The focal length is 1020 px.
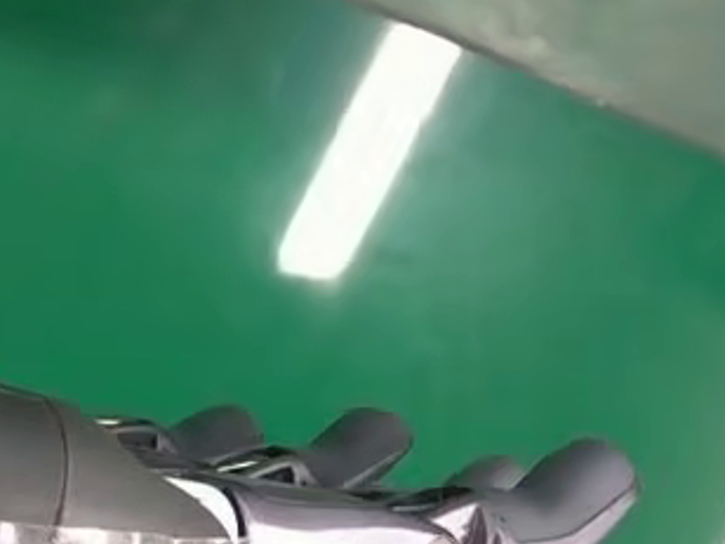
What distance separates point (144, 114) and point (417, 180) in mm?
109

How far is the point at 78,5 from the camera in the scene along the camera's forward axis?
0.292 metres

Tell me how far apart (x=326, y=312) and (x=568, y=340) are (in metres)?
0.128

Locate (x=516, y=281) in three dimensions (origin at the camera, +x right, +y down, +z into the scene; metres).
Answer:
(0.065, 0.004, 0.428)

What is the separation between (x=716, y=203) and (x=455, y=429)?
0.513ft

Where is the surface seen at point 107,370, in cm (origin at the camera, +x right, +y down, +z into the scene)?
(-9.0, 3.5, 35.9)

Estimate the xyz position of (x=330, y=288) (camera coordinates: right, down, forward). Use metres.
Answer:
(-0.012, 0.006, 0.387)

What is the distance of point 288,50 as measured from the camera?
32.8 cm

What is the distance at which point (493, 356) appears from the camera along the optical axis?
44.6 cm

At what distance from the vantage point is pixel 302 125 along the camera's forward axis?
345 millimetres

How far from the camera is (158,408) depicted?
377mm

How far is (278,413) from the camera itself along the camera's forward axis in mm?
406

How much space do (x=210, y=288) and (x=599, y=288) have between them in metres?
0.182

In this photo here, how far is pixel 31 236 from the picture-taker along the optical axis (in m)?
0.322

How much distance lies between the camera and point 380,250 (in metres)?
0.389

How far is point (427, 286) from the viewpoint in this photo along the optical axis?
40.8 cm

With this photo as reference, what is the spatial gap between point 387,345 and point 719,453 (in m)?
0.249
